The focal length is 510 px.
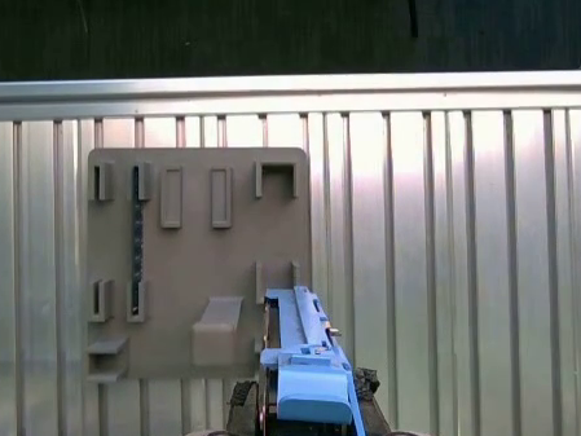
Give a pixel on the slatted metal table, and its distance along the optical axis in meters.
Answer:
(479,234), 0.503 meters

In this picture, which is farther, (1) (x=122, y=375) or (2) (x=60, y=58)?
(2) (x=60, y=58)

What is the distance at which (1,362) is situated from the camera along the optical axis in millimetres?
483

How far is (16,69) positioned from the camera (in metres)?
1.258

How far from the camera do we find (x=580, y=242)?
508mm

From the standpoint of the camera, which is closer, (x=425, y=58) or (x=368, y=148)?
(x=368, y=148)

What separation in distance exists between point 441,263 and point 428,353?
0.289ft

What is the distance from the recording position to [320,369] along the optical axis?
136mm

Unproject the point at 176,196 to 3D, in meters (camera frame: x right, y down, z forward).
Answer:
(-0.106, -0.021, 0.471)

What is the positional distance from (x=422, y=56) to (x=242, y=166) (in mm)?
995

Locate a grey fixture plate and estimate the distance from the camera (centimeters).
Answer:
(196, 247), 47.9 centimeters

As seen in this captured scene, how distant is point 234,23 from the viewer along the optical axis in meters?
1.283

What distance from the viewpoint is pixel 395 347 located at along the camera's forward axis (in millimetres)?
503

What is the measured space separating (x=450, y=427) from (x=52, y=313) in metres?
0.398

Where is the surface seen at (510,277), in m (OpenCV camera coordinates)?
(0.213, 0.057, 0.506)

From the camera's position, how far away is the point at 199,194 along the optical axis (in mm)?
475

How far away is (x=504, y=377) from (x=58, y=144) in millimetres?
485

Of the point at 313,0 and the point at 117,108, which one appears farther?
the point at 313,0

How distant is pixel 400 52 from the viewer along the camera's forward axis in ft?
4.303
